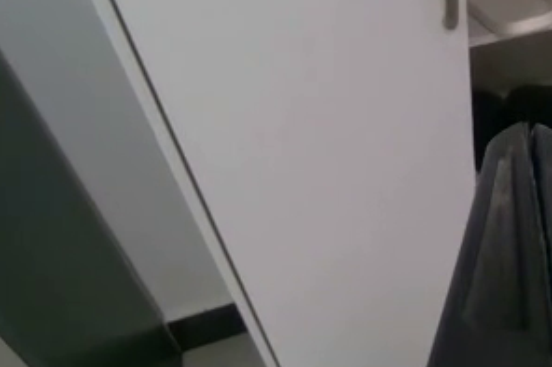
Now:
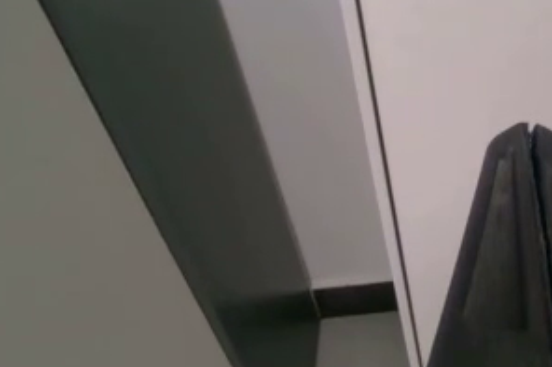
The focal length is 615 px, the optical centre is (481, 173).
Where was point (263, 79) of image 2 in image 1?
[63, 113]
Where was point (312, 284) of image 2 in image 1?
[164, 317]
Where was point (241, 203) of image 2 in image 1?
[58, 245]
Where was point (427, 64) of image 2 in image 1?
[204, 63]
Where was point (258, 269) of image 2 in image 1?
[91, 310]
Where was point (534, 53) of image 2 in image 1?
[307, 39]
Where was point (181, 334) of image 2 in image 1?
out of view
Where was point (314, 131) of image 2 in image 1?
[132, 159]
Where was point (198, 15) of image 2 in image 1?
out of view
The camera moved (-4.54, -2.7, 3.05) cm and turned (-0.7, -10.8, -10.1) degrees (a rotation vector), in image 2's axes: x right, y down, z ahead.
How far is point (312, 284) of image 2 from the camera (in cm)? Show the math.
Same point in image 1: (164, 317)
Lens distortion: small
With the camera's turn undone = (164, 317) rotated by (0.7, 10.8, 10.1) degrees = (282, 255)
Parallax in x = 282 - 312 = -30 px
Pixels from centre = 282 - 481 = -199 px
Depth = (focal length × move right - pixels from centre × move ahead) / parallax = (615 × (-4.54) - (-199) × 3.05) / (-30) = (-2792.1 - (-606.95)) / (-30) = -2185.15 / (-30) = 72.8 cm
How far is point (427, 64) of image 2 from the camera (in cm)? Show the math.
Same point in image 1: (204, 63)
Lens distortion: small
With the camera's turn undone = (204, 63) rotated by (0.7, 10.8, 10.1) degrees = (355, 28)
Parallax in x = 355 - 427 = -72 px
Pixels from centre = 355 - 481 = -126 px
Depth = (focal length × move right - pixels from centre × move ahead) / parallax = (615 × (-4.54) - (-126) × 3.05) / (-72) = (-2792.1 - (-384.3)) / (-72) = -2407.8 / (-72) = 33.4 cm
